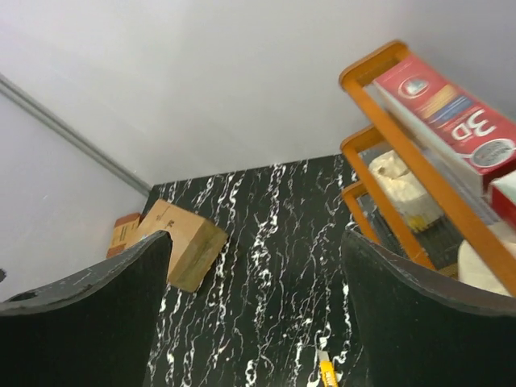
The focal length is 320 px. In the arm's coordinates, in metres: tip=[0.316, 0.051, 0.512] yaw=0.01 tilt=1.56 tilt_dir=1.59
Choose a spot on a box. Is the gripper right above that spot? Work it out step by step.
Box: pixel (473, 139)
Going straight down, the gripper lands at: (408, 385)
Offset right in the picture ≈ 0.151 m
Offset up in the picture ≈ 0.155 m
Picture right, in the arm's axes = (cos(yaw), sin(yaw)) = (cos(0.01), sin(0.01)) = (1.000, 0.010)
Picture up, in the arm's axes = (-sin(yaw), cos(yaw)) = (-0.010, 1.000)
Move = offset right × picture right + offset up × picture up = 0.151 × (1.000, 0.010) + 0.155 × (-0.010, 1.000) = (0.149, 0.157) m
New position = tip + move = (0.316, 0.051) + (0.149, 0.157) = (0.465, 0.208) m
Length of the move = √(0.149² + 0.157²) = 0.216 m
Lined up (within 0.02 m)? 0.216 ≥ 0.02, so no
